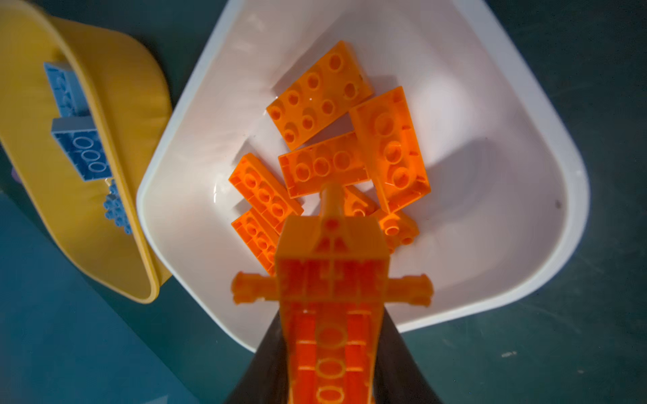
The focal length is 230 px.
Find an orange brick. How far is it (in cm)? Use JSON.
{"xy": [252, 178], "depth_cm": 19.0}
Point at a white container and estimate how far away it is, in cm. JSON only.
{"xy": [459, 104], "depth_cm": 12.6}
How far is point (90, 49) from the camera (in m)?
0.145
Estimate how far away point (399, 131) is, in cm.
13.5
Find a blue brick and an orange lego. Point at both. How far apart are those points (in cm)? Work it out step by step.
Blue brick: at (75, 133), depth ≈ 21.9 cm
Orange lego: at (333, 86), depth ≈ 13.3 cm
Gap across the image ≈ 24.8 cm
Depth gap = 21.9 - 13.3 = 8.6 cm
Total distance = √(gap across the image² + depth gap²) = √(24.8² + 8.6²) = 26.2 cm
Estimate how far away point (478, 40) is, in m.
0.072
